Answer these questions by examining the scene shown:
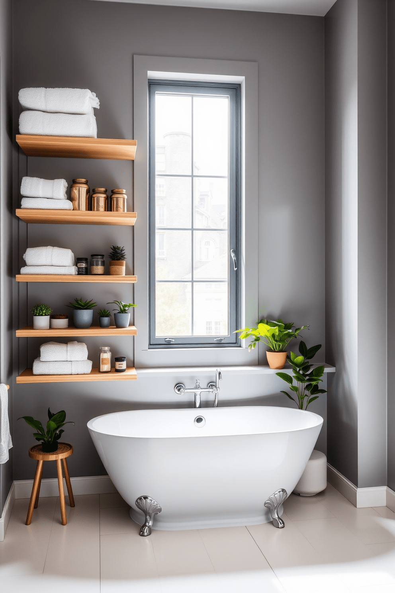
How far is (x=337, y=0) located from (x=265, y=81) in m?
0.60

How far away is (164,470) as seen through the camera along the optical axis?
2246 mm

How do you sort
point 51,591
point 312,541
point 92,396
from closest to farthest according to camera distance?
point 51,591, point 312,541, point 92,396

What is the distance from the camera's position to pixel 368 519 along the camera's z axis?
2518 mm

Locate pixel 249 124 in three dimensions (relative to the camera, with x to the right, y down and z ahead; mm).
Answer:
(326, -1072, 2951)

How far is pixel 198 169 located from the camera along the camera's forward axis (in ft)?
9.97

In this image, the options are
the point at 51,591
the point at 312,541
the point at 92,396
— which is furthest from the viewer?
the point at 92,396

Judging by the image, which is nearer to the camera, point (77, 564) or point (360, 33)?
point (77, 564)

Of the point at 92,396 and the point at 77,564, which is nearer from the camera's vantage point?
the point at 77,564

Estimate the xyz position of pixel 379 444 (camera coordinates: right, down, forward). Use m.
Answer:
(1.03, 0.84, 2.69)

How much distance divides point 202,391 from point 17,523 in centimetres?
120

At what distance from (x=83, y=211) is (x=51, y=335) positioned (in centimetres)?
68

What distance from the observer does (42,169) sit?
2.75 m

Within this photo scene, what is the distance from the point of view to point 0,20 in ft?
7.73

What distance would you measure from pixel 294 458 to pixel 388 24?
7.85 feet

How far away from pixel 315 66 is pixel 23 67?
5.86 feet

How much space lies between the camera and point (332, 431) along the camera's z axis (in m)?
3.01

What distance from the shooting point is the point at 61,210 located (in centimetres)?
249

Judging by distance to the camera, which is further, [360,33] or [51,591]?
[360,33]

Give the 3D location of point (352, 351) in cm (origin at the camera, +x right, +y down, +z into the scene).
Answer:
(89, 32, 273)

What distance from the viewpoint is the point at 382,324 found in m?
2.67

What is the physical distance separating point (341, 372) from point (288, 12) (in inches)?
88.9

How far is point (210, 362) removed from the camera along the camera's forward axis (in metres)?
2.96
